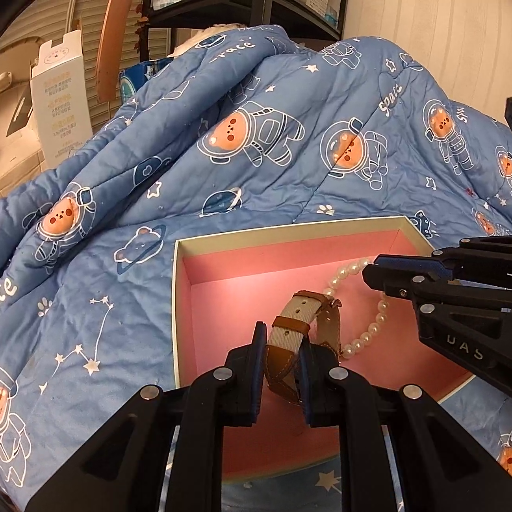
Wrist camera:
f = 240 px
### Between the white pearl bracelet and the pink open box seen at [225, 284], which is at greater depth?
the pink open box

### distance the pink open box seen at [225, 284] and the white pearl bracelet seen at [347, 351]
109 mm

